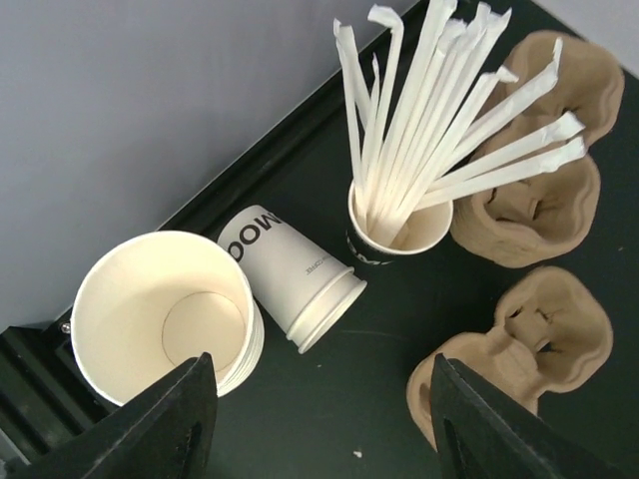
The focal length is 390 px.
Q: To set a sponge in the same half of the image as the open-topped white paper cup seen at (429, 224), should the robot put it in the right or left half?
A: right
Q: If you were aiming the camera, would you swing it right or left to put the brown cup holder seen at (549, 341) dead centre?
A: right
